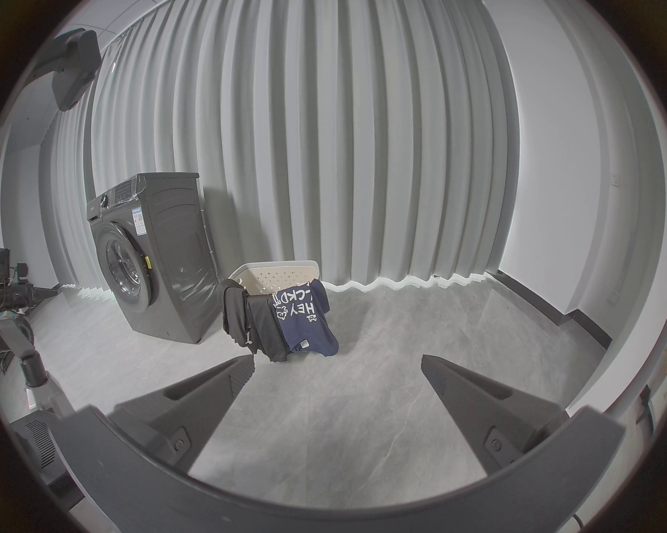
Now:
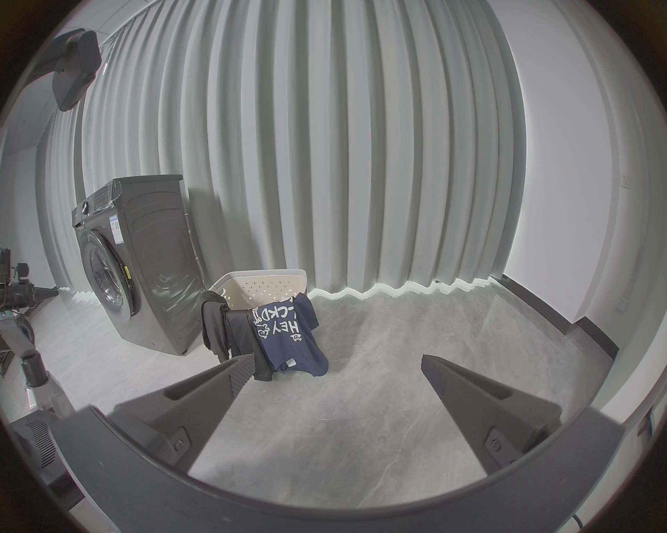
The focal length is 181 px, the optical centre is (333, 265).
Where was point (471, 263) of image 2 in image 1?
[468, 259]
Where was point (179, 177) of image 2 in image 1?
[196, 175]
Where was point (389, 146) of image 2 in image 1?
[391, 150]
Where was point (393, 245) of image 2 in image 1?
[394, 241]
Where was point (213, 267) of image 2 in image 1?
[225, 262]
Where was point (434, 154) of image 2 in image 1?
[432, 158]
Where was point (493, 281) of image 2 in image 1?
[488, 276]
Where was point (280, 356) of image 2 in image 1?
[295, 337]
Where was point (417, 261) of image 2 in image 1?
[417, 256]
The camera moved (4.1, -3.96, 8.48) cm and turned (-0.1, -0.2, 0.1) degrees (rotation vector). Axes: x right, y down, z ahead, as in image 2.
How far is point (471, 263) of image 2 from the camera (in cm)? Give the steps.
Same point in image 1: (468, 259)
Lens distortion: too large to triangulate
Estimated depth: about 114.2 cm
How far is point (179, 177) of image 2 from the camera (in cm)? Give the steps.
Same point in image 1: (196, 175)
Lens distortion: too large to triangulate
Estimated depth: about 68.3 cm
